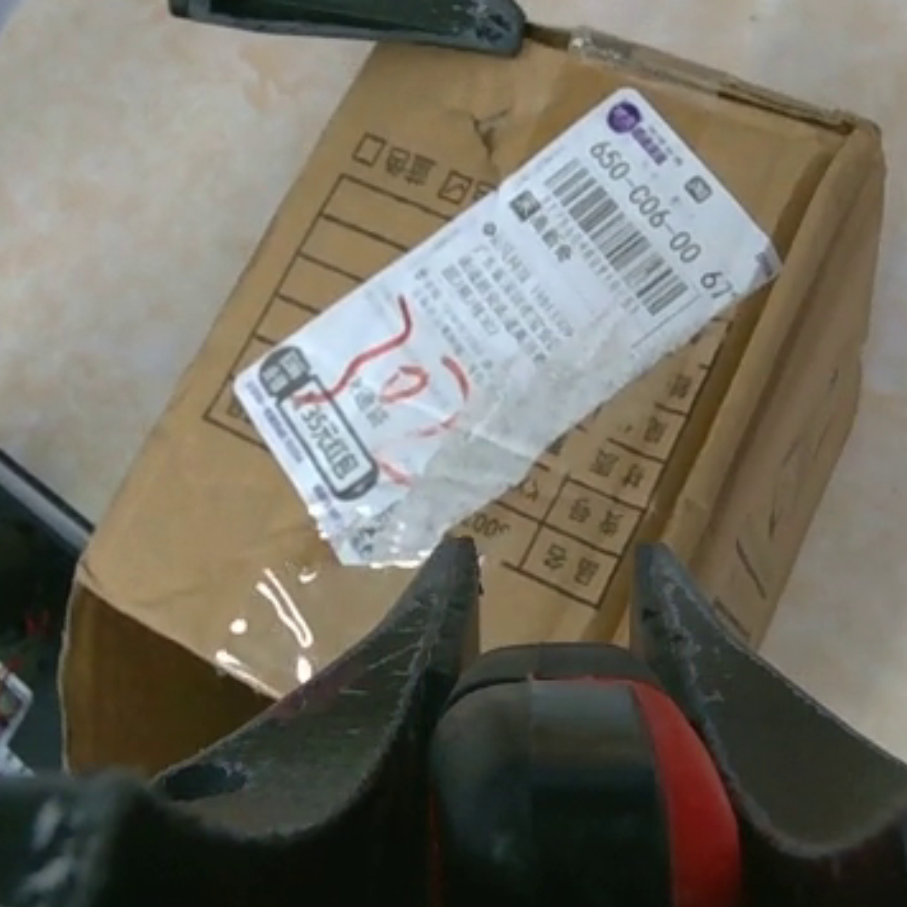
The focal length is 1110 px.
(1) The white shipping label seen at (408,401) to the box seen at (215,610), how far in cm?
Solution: 6.9 cm
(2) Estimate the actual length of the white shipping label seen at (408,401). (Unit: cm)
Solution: 12.8 cm
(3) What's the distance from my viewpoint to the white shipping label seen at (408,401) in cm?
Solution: 27.3 cm
